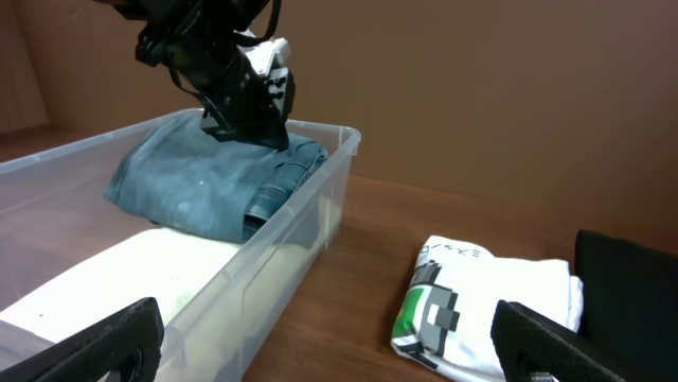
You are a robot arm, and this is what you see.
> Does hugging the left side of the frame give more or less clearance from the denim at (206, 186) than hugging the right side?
less
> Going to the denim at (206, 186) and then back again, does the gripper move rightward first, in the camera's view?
no
